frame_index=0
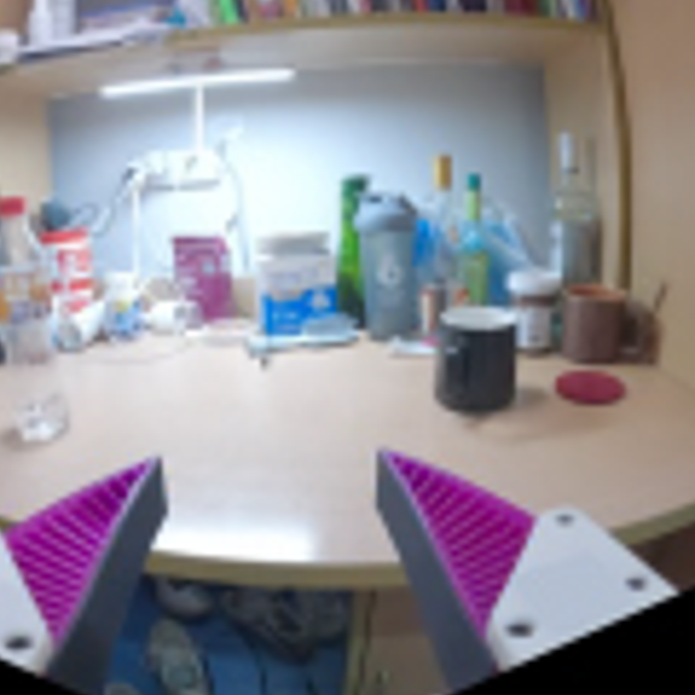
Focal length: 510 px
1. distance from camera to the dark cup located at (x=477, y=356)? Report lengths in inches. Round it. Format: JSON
{"answer_in": 21}
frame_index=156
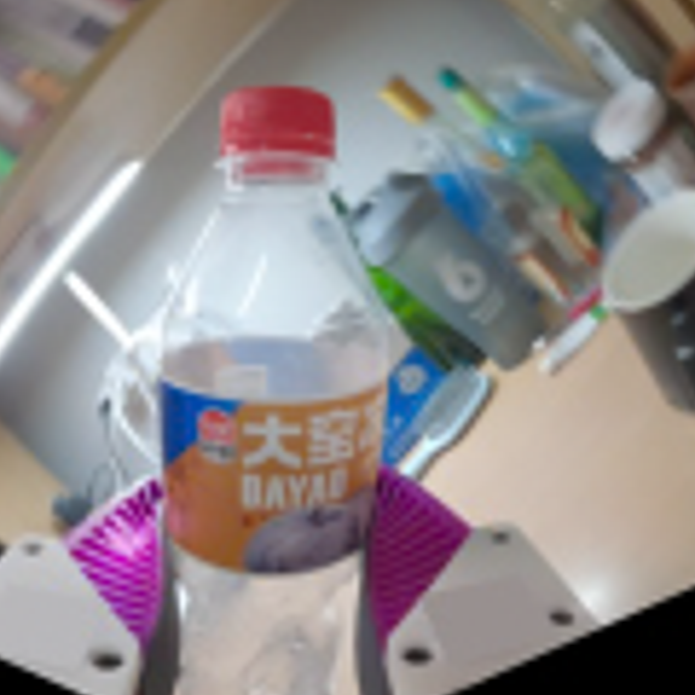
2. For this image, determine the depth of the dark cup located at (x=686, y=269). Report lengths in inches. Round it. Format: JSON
{"answer_in": 8}
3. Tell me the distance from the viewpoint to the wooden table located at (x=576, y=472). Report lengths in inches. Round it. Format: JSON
{"answer_in": 13}
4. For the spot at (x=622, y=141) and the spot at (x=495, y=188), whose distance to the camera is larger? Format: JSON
{"answer": "spot at (x=495, y=188)"}
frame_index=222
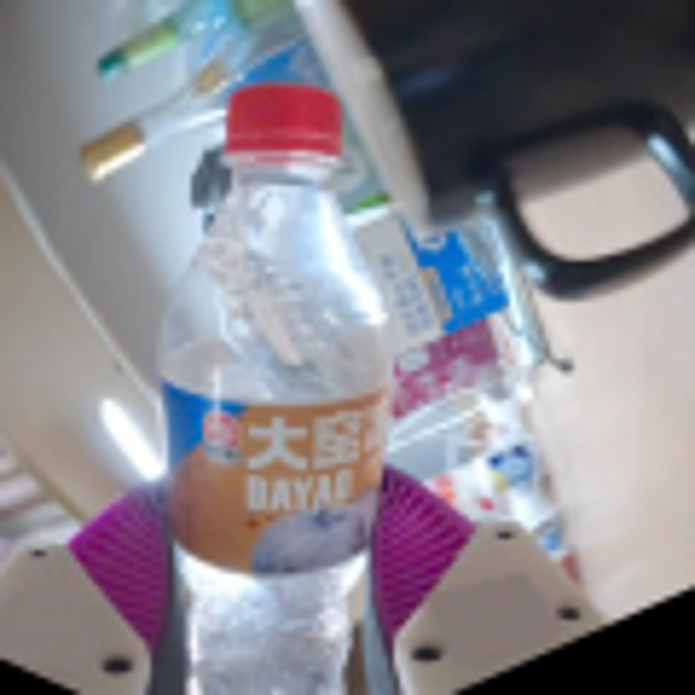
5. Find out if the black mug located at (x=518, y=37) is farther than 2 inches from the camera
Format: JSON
{"answer": true}
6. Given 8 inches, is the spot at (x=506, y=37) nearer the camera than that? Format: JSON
{"answer": true}
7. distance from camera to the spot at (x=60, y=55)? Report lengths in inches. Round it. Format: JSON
{"answer_in": 19}
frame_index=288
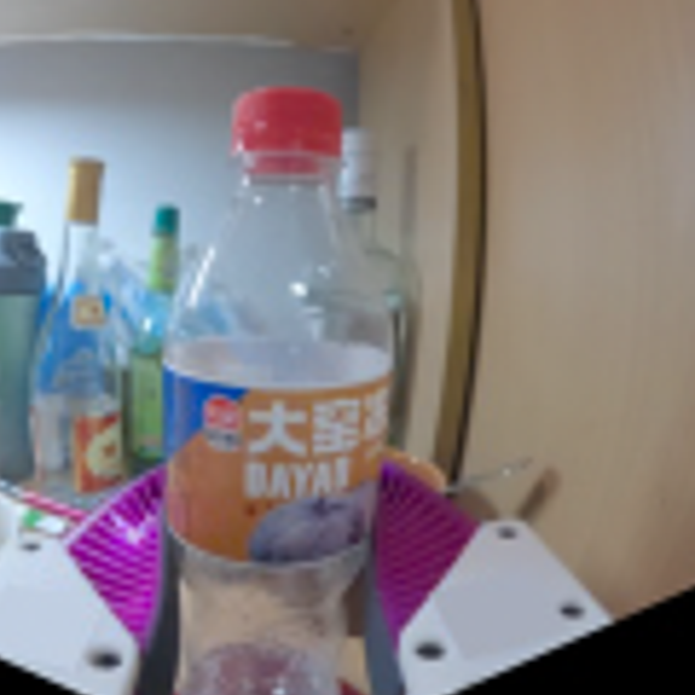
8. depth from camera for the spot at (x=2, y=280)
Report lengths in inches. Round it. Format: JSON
{"answer_in": 13}
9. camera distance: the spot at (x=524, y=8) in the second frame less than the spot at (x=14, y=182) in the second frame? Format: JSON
{"answer": false}
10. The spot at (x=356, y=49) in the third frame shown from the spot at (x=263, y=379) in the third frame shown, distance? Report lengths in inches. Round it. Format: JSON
{"answer_in": 3}
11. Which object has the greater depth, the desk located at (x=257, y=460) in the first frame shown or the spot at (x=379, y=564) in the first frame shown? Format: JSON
{"answer": "desk located at (x=257, y=460) in the first frame shown"}
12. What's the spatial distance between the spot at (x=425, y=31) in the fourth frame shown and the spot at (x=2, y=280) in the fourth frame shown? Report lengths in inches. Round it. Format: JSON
{"answer_in": 15}
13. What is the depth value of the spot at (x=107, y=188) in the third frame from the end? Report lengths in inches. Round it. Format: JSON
{"answer_in": 18}
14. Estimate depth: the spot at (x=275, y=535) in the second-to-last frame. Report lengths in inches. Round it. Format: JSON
{"answer_in": 4}
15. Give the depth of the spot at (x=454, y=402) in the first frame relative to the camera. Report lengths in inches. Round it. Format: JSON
{"answer_in": 22}
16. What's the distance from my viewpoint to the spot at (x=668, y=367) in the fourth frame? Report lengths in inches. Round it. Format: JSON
{"answer_in": 6}
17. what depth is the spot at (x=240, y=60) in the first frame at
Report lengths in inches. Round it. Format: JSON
{"answer_in": 28}
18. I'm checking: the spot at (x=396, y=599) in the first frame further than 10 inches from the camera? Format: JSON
{"answer": true}
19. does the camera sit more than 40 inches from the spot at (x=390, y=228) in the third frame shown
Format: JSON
{"answer": false}
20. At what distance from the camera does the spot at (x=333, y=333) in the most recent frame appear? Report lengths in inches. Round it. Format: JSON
{"answer_in": 4}
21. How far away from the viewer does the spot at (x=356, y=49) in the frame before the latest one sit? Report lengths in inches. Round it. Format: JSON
{"answer_in": 3}
